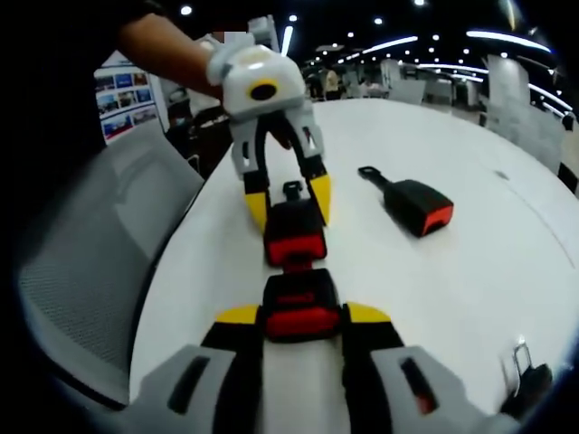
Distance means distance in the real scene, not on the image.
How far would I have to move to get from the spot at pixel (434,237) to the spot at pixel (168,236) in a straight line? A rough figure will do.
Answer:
35cm.
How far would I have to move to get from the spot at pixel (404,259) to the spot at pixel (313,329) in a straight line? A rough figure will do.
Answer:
10cm.
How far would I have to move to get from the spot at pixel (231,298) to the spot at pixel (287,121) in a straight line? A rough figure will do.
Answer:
17cm.
